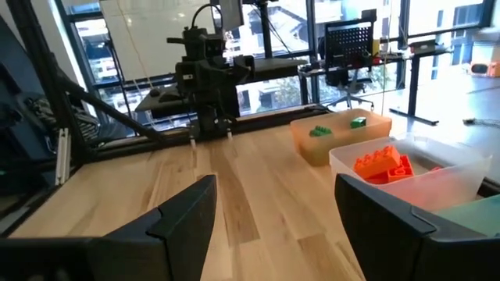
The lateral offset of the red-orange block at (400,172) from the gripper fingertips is 19.7 cm to the right.
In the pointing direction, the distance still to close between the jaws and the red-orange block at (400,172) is 22.6 cm.
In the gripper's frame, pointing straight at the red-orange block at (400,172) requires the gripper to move down.
